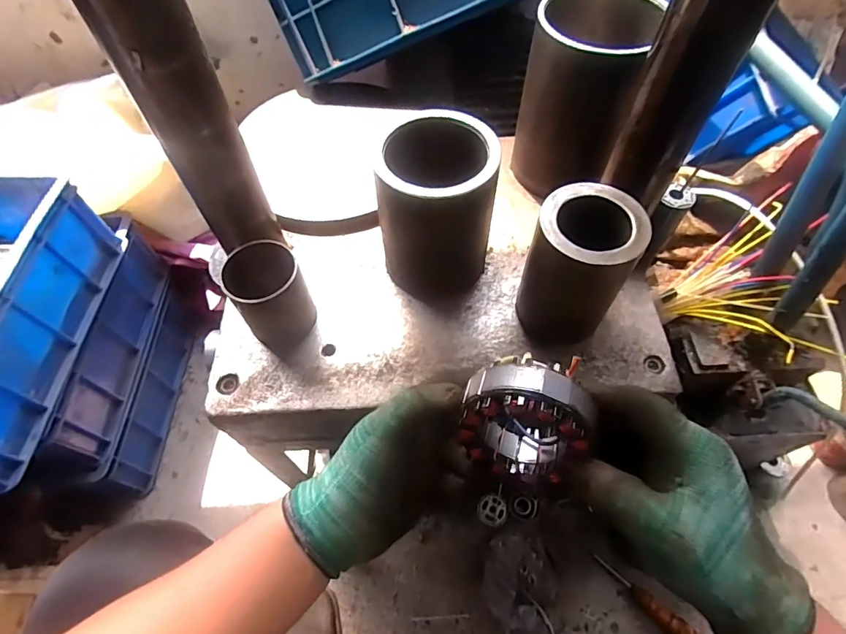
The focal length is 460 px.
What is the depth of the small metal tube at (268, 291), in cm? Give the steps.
Opposite edges: (238, 247), (305, 339)
Physical size ≈ 11.0 cm
Apparent size = √((305 − 238)² + (339 − 247)²) = 114 px
Distance = focal length × physical size / apparent size = 460 × 11.0 / 114 = 44.4 cm
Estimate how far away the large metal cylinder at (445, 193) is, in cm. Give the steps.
Opposite edges: (445, 108), (415, 298)
Physical size ≈ 19.0 cm
Apparent size = √((445 − 415)² + (298 − 108)²) = 192 px
Distance = focal length × physical size / apparent size = 460 × 19.0 / 192 = 45.5 cm
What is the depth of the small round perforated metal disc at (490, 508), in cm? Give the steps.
Opposite edges: (493, 493), (493, 527)
Physical size ≈ 5.9 cm
Apparent size = 527 − 493 = 34 px
Distance = focal length × physical size / apparent size = 460 × 5.9 / 34 = 79.8 cm
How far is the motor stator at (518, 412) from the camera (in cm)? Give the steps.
Opposite edges: (459, 421), (595, 420)
Physical size ≈ 8.8 cm
Apparent size = √((595 − 459)² + (421 − 420)²) = 136 px
Distance = focal length × physical size / apparent size = 460 × 8.8 / 136 = 29.8 cm
